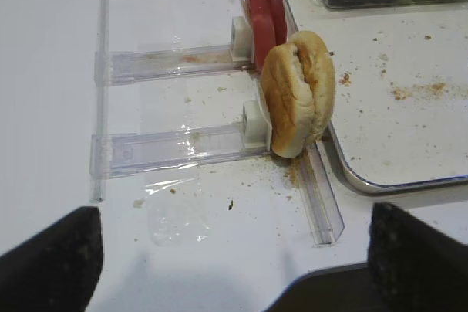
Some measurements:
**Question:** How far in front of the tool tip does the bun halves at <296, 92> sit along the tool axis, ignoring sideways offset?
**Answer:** 6.0 inches.

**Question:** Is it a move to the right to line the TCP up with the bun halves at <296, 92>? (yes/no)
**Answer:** Yes.

